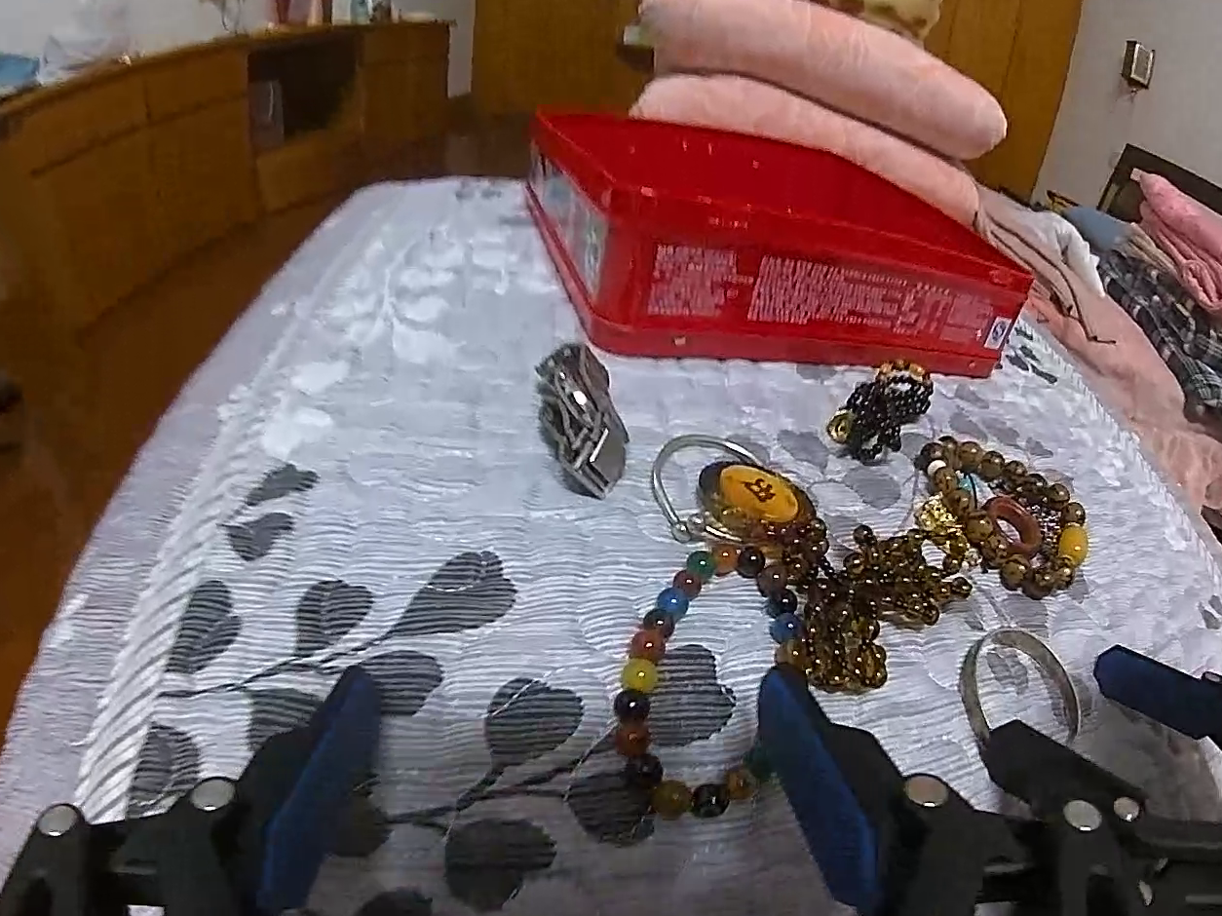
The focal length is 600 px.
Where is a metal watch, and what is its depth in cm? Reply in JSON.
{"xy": [583, 421], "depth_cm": 17.6}
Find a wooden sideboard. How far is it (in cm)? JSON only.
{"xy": [178, 140], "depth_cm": 106.8}
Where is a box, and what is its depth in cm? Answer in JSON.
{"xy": [762, 276], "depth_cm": 21.4}
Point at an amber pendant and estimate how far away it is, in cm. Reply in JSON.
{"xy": [753, 492], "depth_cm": 17.0}
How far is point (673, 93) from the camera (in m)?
0.81
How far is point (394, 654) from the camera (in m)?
0.13
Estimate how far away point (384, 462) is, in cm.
17.7
